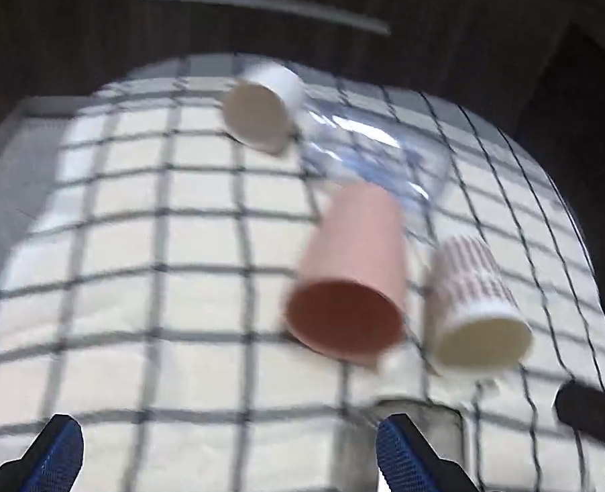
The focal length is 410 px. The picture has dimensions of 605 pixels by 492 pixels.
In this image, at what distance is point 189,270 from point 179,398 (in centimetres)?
9.0

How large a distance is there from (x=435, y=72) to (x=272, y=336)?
92.3 cm

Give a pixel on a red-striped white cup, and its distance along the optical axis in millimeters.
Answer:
(476, 306), 235 millimeters

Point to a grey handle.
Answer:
[265,3]

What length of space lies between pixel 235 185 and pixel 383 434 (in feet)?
0.851

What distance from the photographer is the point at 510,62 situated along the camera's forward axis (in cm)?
88.2

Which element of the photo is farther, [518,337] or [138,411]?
[518,337]

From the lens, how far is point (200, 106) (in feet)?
1.301

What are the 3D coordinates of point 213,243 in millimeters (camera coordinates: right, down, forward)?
(-63, -2, 291)

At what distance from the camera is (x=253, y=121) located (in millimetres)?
350

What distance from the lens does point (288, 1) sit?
2.705ft

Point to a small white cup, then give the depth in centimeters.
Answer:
(265, 105), 33.5 centimeters

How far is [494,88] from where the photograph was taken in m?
0.948

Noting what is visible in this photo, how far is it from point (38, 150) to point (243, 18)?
0.655 meters

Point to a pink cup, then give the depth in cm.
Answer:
(352,282), 21.2 cm

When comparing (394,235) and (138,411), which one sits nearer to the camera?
(138,411)

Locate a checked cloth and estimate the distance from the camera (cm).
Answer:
(168, 282), 26.1 cm

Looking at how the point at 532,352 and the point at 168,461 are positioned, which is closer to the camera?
the point at 168,461

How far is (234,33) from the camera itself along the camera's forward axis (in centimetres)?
89.0

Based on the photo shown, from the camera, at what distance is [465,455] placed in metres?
0.236

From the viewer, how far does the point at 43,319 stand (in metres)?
0.222

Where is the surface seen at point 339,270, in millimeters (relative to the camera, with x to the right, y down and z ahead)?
(20, 13, 219)
